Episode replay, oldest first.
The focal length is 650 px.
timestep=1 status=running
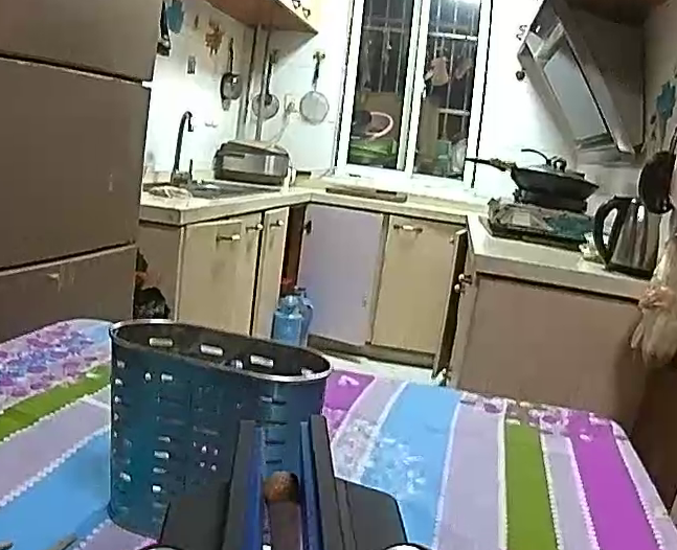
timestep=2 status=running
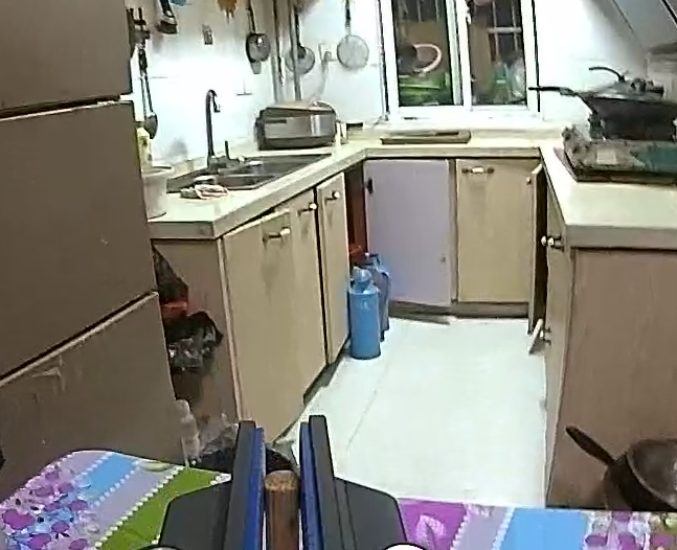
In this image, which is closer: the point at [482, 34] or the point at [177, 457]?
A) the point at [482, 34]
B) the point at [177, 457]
B)
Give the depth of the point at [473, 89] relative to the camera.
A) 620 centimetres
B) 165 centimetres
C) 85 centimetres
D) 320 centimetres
D)
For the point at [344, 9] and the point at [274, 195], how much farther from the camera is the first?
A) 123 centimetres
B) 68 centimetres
A)
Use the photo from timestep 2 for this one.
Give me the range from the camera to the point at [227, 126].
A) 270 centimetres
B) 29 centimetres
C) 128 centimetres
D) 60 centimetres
A)
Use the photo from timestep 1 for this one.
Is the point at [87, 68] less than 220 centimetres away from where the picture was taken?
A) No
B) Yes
B)
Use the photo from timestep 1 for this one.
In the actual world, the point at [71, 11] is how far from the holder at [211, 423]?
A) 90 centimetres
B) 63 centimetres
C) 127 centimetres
A)
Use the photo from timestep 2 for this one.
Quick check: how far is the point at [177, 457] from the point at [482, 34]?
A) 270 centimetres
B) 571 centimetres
A)
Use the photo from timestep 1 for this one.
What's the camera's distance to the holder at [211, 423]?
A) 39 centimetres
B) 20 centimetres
A)
